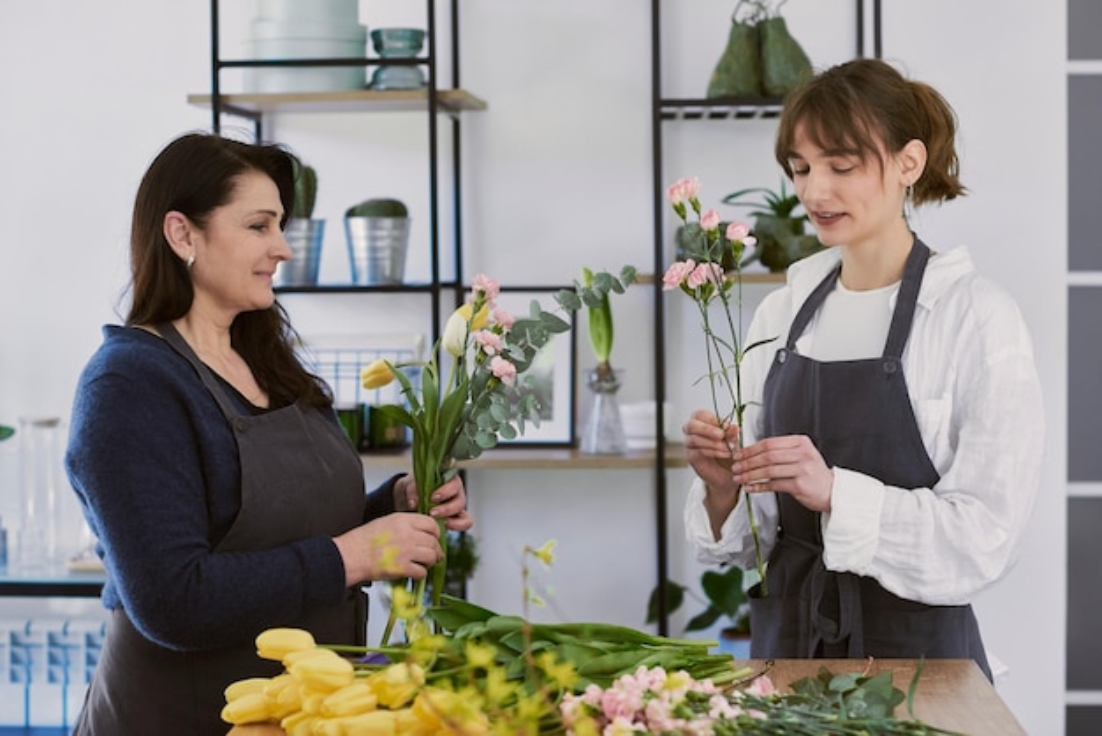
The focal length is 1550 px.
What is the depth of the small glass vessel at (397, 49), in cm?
406.2
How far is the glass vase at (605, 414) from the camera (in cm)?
415.2
